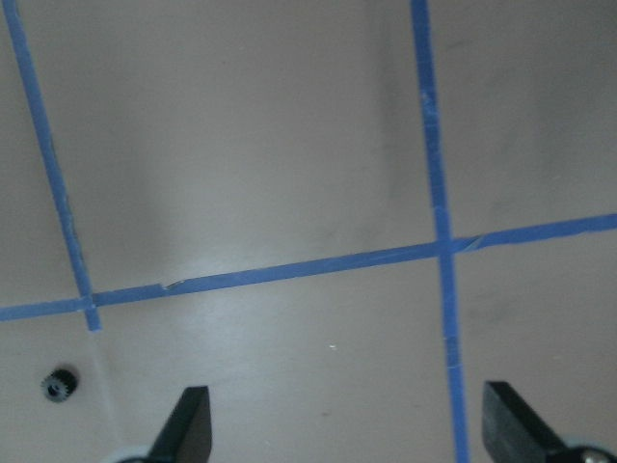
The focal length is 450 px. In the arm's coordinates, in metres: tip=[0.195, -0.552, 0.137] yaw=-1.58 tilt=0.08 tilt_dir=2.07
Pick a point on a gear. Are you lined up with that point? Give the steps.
Gear: pixel (59, 385)
Going straight down, the gripper lands at: (342, 286)
Gap right in the picture ≈ -0.204 m
Gap up in the picture ≈ -0.072 m
Picture right, in the arm's axes = (cos(yaw), sin(yaw)) = (cos(-1.58), sin(-1.58)) = (-0.009, -1.000)
Picture up, in the arm's axes = (-sin(yaw), cos(yaw)) = (1.000, -0.009)
Move = gap right × picture right + gap up × picture up = -0.204 × (-0.009, -1.000) + (-0.072) × (1.000, -0.009) = (-0.070, 0.205) m
Target = tip + move = (0.195, -0.552) + (-0.070, 0.205) = (0.125, -0.347) m
Distance to move = √((-0.070)² + 0.205²) = 0.217 m
Lined up (within 0.02 m)? 0.217 ≥ 0.02, so no
